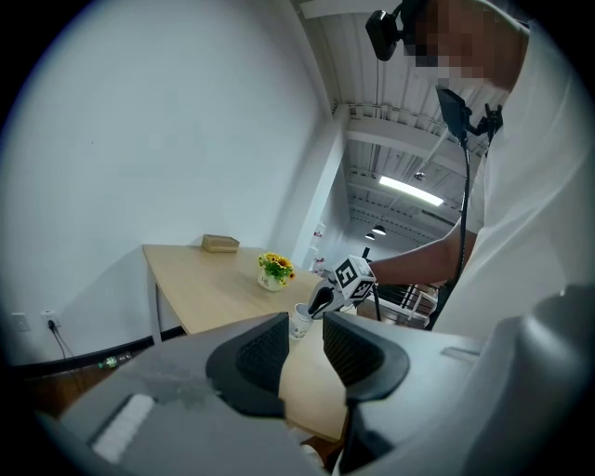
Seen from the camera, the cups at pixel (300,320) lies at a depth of 14.7 inches.
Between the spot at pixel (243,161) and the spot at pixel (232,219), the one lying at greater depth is the spot at pixel (232,219).
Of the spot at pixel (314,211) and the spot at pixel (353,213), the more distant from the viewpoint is the spot at pixel (353,213).
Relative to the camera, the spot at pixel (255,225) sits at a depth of 47.6 inches.
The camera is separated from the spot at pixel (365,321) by 3.2 inches.
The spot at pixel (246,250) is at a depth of 43.7 inches.
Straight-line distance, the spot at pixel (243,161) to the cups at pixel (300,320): 38.7 inches.
